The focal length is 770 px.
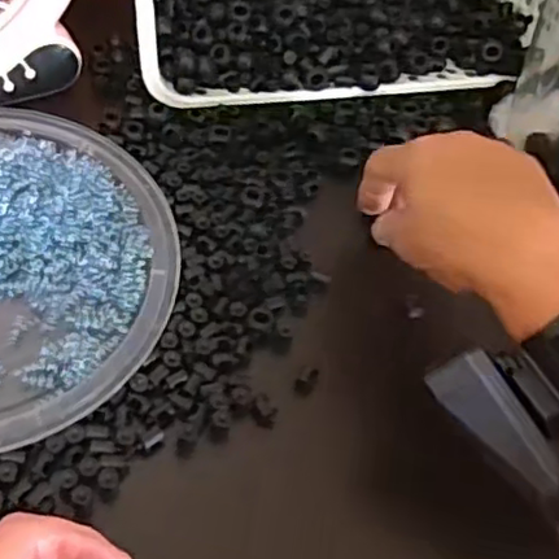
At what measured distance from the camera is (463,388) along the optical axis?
35.6 cm

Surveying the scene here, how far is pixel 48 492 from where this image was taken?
0.362 m

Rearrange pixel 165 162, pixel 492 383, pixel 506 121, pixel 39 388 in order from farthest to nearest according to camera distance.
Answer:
pixel 506 121
pixel 165 162
pixel 39 388
pixel 492 383

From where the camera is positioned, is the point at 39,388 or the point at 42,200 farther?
the point at 42,200

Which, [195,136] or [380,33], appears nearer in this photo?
[195,136]

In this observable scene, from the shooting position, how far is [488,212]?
0.376 m

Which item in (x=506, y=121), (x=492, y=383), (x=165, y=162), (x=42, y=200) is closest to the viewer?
(x=492, y=383)

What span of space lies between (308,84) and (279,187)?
8.9cm

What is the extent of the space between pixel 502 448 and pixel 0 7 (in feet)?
1.254

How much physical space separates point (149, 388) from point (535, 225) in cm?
20.3

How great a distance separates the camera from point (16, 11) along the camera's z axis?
1.542 feet

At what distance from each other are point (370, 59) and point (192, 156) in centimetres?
15.6

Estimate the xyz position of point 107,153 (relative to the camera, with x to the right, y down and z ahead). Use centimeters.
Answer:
(-11.1, -8.1, 48.0)

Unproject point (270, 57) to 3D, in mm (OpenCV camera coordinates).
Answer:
(-7, -154, 530)

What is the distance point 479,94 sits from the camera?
582 millimetres

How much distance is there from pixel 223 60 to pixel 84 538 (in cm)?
35.5

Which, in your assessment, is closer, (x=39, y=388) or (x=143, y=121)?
(x=39, y=388)

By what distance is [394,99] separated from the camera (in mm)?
558

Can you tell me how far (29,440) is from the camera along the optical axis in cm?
37.1

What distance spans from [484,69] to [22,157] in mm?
343

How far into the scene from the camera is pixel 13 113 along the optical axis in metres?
0.492

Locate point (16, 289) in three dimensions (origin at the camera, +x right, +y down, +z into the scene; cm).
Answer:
(-15.0, 0.6, 42.3)

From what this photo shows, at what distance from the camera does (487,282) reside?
0.367 meters
